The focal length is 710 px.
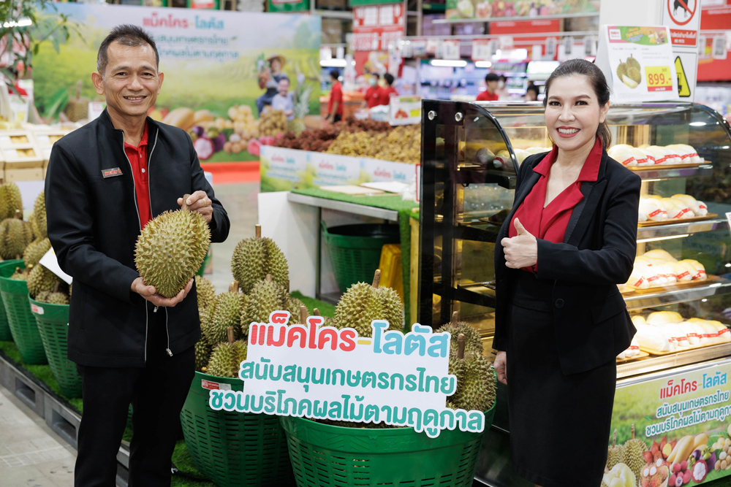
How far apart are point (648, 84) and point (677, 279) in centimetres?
91

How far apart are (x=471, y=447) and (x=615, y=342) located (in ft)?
1.84

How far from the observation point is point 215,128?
13977 millimetres

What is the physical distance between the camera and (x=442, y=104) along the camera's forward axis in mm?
2926

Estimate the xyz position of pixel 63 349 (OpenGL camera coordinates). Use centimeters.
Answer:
(-147, -51, -344)

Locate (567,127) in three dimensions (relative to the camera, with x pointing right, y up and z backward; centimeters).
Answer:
(55, 31, -191)

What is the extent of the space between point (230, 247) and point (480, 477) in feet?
17.2

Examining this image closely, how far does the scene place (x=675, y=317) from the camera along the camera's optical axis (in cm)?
298

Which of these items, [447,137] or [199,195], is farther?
[447,137]

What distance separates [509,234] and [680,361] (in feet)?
3.94

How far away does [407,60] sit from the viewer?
1684 cm

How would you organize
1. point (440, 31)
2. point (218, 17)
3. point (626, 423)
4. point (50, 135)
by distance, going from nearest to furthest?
point (626, 423), point (50, 135), point (218, 17), point (440, 31)

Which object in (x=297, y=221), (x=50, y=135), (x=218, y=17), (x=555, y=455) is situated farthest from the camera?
(x=218, y=17)

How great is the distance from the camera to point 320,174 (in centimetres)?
695

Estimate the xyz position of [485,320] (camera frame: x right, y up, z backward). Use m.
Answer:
(0.51, -0.33, -3.04)

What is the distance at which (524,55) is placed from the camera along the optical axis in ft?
43.3

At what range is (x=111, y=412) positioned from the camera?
2.06m

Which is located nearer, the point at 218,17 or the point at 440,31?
the point at 218,17

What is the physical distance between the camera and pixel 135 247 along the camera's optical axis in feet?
6.81

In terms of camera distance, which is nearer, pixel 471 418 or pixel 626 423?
pixel 471 418

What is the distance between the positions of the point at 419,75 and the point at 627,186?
14.8m

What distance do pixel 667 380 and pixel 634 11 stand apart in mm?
1848

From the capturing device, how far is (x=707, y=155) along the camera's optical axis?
2.99 meters
